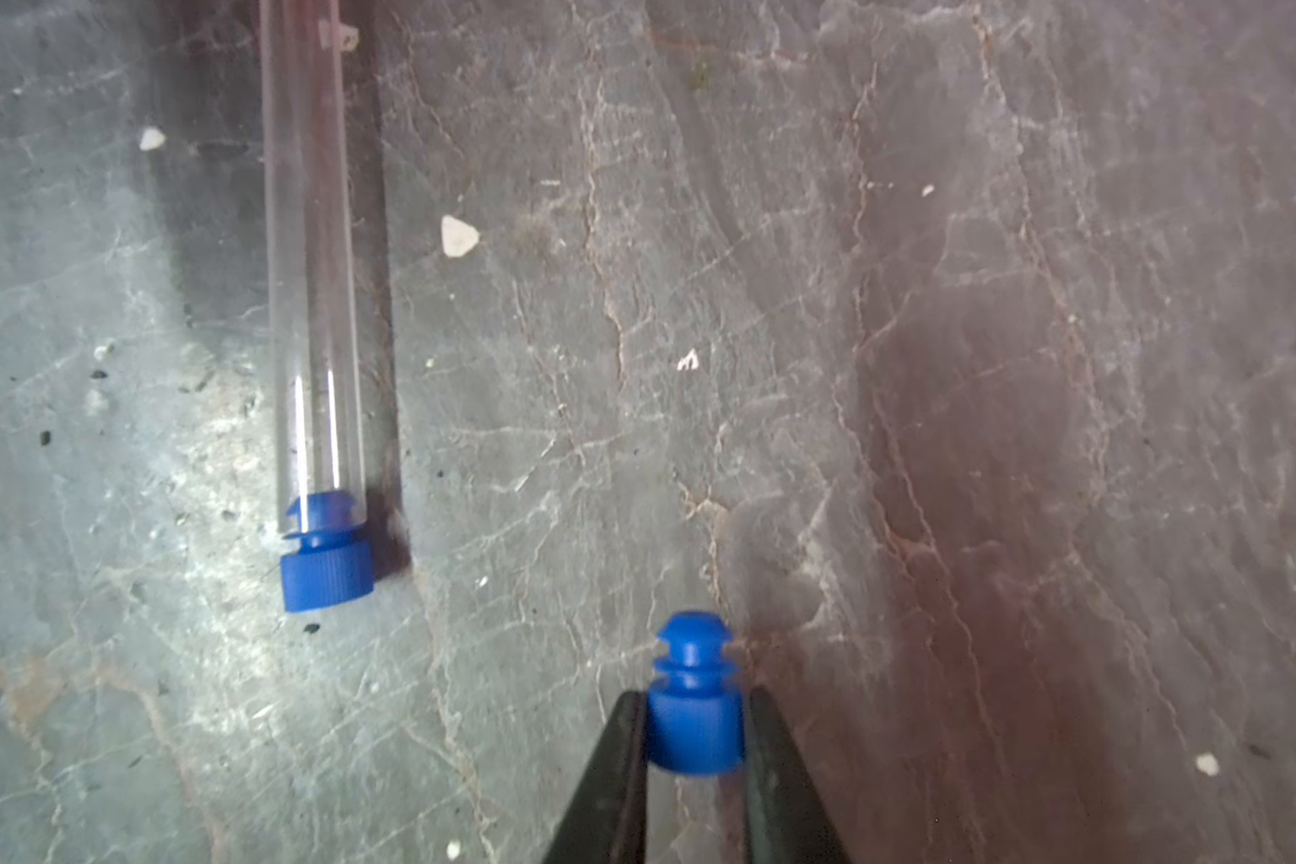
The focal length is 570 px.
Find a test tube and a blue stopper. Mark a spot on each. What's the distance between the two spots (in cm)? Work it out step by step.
Test tube: pixel (326, 575), depth ≈ 10.9 cm
Blue stopper: pixel (692, 737), depth ≈ 8.7 cm
Difference in the image plane ≈ 7.2 cm
Depth difference = 10.9 − 8.7 = 2.2 cm
Total distance = √(difference in the image plane² + depth difference²) = √(7.2² + 2.2²) = 7.5 cm
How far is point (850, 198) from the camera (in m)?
0.150
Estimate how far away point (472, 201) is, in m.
0.132
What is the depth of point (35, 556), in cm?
11.2
